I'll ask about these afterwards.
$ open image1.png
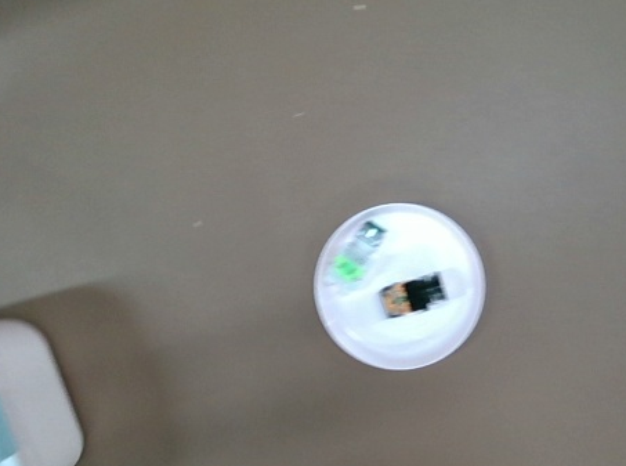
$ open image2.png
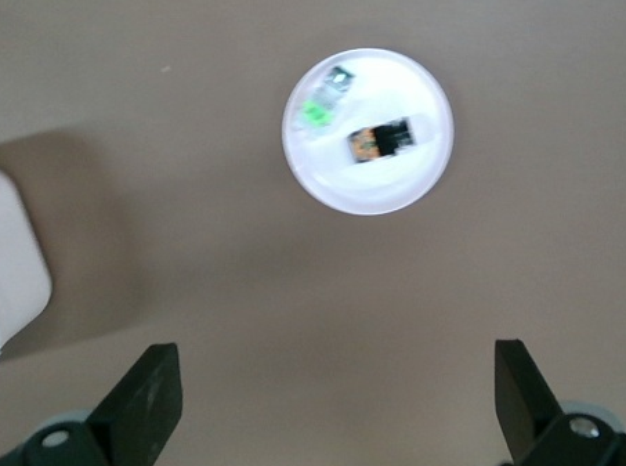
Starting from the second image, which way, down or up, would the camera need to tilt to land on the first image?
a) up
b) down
a
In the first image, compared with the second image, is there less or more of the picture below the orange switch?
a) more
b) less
b
